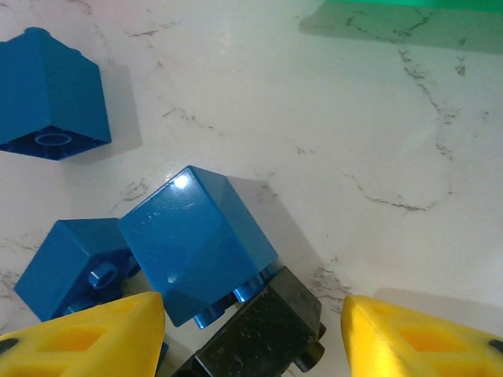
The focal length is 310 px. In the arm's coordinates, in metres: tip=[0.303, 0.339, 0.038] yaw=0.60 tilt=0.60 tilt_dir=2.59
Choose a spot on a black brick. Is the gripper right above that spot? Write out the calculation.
Black brick: pixel (271, 349)
Spot straight below the gripper: (253, 310)
Error right in the image ≈ 0.007 m
Error up in the image ≈ -0.008 m
Image right, in the arm's axes = (cos(yaw), sin(yaw)) = (cos(0.60), sin(0.60)) = (0.825, 0.565)
Image up, in the arm's axes = (-sin(yaw), cos(yaw)) = (-0.565, 0.825)
Move = error right × image right + error up × image up = 0.007 × (0.825, 0.565) + (-0.008) × (-0.565, 0.825) = (0.010, -0.003) m
Target = tip + move = (0.303, 0.339) + (0.010, -0.003) = (0.313, 0.336) m
Distance to move = √(0.010² + (-0.003)²) = 0.010 m
Lined up (within 0.02 m)? 0.010 < 0.02, so yes
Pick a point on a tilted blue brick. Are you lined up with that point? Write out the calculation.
Tilted blue brick: pixel (196, 243)
Spot straight below the gripper: (253, 310)
Error right in the image ≈ -0.015 m
Error up in the image ≈ 0.020 m
Image right, in the arm's axes = (cos(yaw), sin(yaw)) = (cos(0.60), sin(0.60)) = (0.825, 0.565)
Image up, in the arm's axes = (-sin(yaw), cos(yaw)) = (-0.565, 0.825)
Move = error right × image right + error up × image up = -0.015 × (0.825, 0.565) + 0.020 × (-0.565, 0.825) = (-0.024, 0.008) m
Target = tip + move = (0.303, 0.339) + (-0.024, 0.008) = (0.279, 0.347) m
Distance to move = √((-0.024)² + 0.008²) = 0.025 m
Lined up (within 0.02 m)? 0.025 ≥ 0.02, so no
